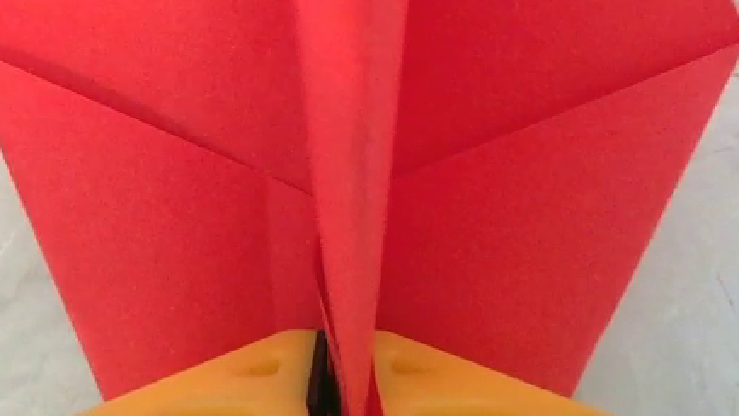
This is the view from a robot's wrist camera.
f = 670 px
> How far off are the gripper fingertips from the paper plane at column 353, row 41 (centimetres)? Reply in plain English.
Measured from the fingertips, the paper plane at column 353, row 41 is 4.5 cm away.
